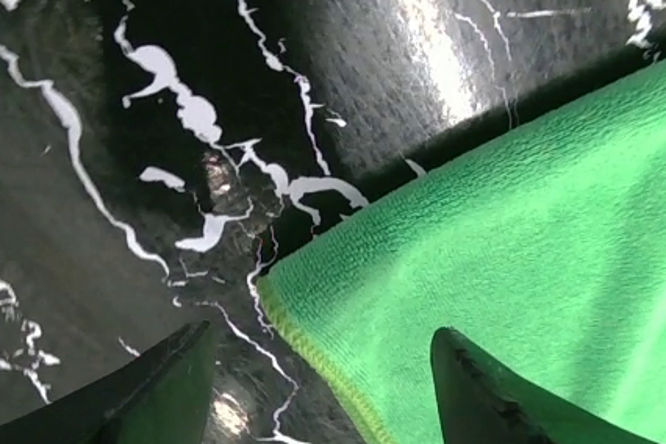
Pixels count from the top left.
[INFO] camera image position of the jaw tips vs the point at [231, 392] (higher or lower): higher
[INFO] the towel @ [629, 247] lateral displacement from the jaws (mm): right: 93
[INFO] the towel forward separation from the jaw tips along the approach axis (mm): 42
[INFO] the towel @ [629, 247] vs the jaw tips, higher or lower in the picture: higher
